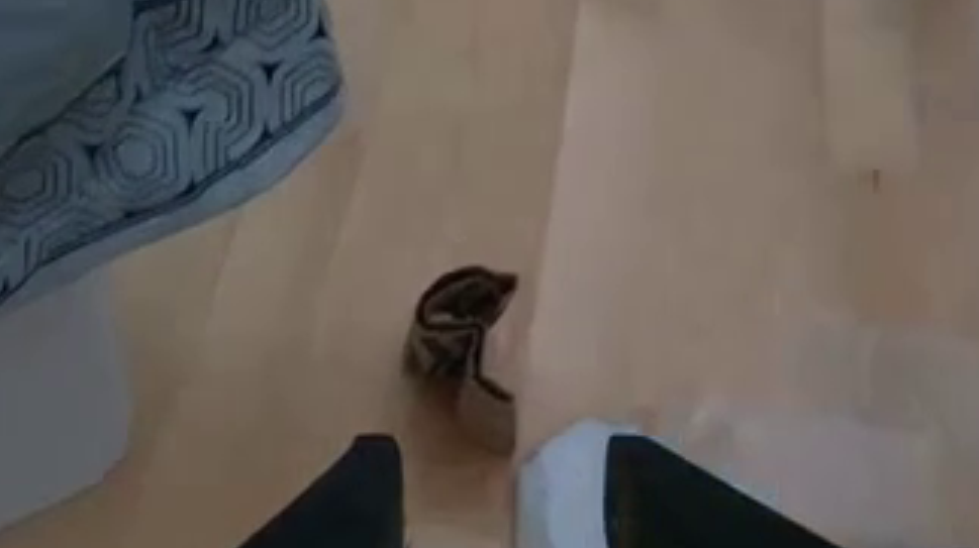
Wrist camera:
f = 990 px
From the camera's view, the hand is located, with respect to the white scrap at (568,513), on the left.
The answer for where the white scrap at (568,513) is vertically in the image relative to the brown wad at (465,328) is down.
